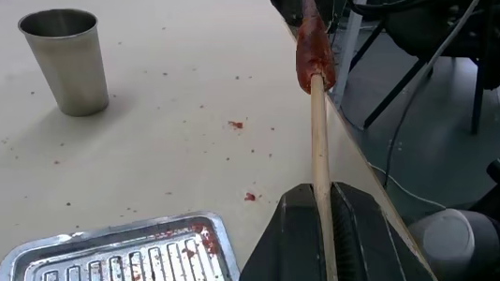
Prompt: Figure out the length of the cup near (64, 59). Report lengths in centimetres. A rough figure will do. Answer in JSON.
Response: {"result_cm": 10}

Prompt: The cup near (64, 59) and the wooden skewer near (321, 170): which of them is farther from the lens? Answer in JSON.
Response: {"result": "cup"}

